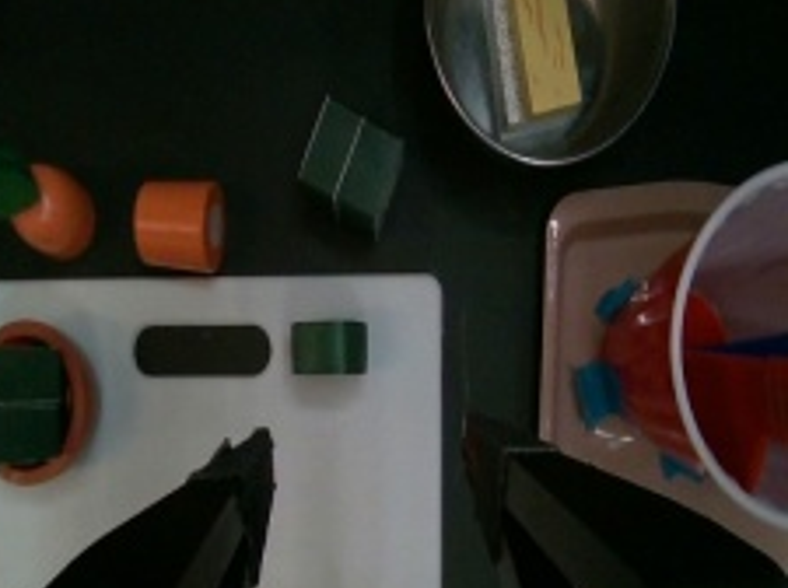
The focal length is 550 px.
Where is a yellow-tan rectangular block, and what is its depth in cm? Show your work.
Position in the image: (544, 36)
Edge pixels: (516, 26), (564, 17)
Size in pixels = √((564 − 516)² + (26 − 17)²) = 49 px
Real size ≈ 2.5 cm
Distance from the camera = focal length × real size / size in pixels = 550 × 2.5 / 49 = 28.1 cm
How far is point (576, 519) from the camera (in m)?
0.089
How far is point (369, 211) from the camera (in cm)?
28.0
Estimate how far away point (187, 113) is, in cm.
32.3
